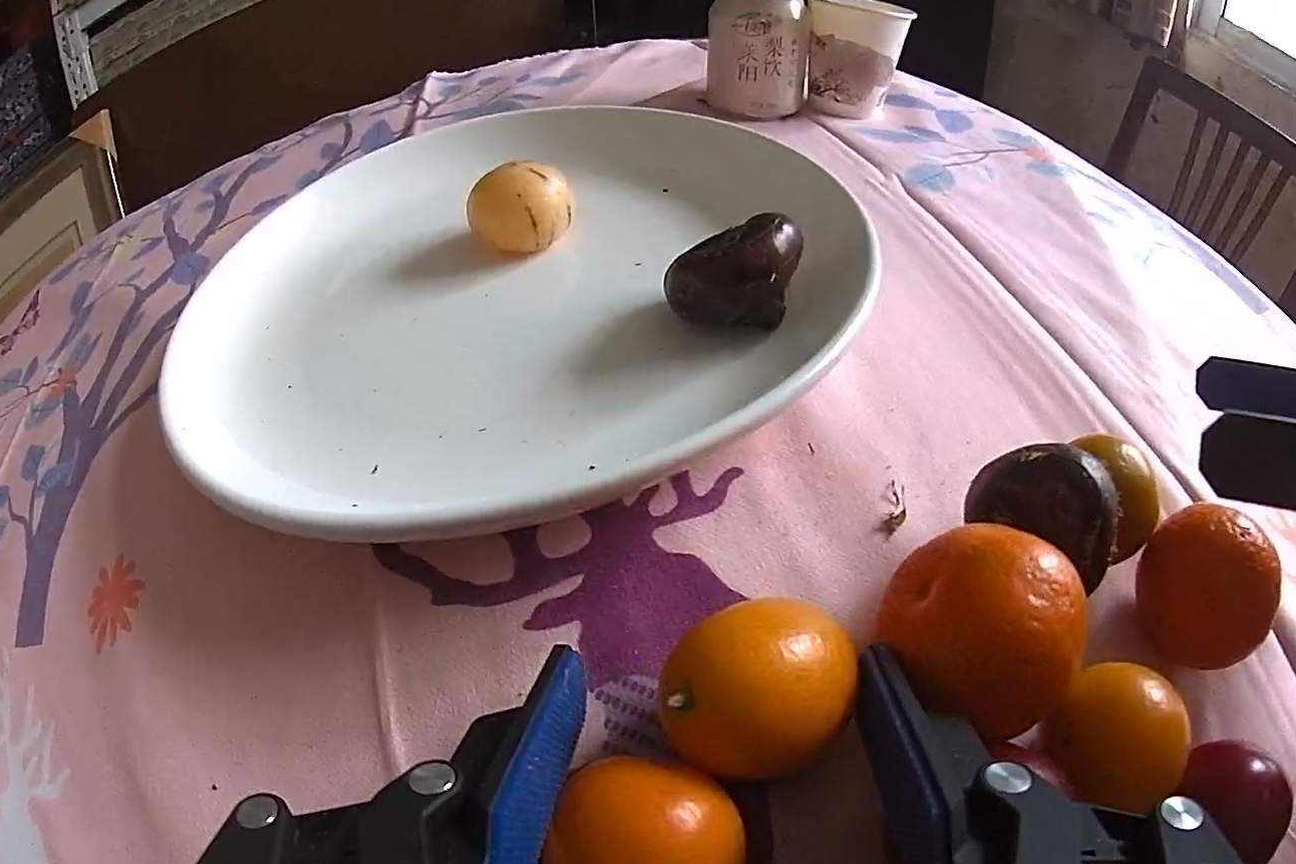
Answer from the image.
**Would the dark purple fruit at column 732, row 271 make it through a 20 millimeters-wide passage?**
No.

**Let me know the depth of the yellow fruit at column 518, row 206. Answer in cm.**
Approximately 19.8 centimeters.

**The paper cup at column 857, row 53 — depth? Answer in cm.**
Approximately 30.7 centimeters.

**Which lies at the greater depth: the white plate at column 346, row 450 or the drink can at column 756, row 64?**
The drink can.

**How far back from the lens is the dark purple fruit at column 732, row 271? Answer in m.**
Approximately 0.163 meters.

